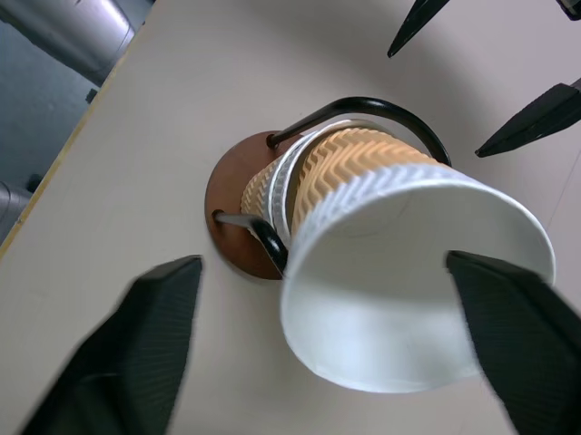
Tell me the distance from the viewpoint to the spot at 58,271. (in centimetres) 22.7
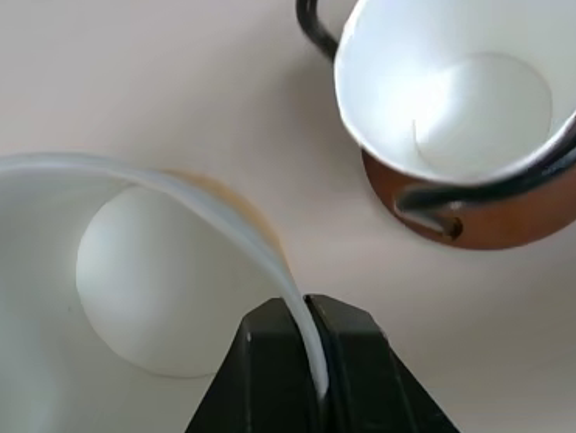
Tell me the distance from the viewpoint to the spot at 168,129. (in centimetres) 32.2
